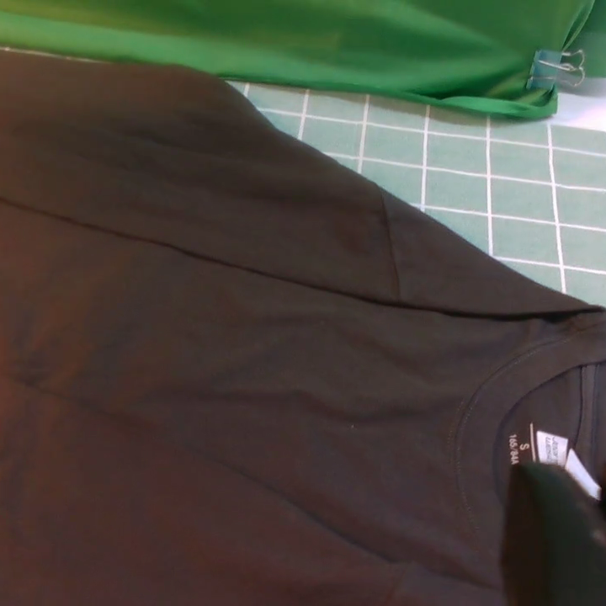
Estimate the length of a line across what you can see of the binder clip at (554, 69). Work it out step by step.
Real size: about 4.2 cm
Endpoints: (530, 69), (583, 69)
Size in the image = 583 - 530 = 53 px
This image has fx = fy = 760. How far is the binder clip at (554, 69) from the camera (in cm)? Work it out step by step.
Depth = focal length * real size / size in the image = 760 * 4.2 / 53 = 60.2 cm
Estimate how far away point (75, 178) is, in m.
0.533
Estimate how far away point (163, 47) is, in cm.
61.8
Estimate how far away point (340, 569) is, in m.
0.390
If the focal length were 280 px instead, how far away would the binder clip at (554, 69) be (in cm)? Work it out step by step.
Depth = focal length * real size / size in the image = 280 * 4.2 / 53 = 22.2 cm
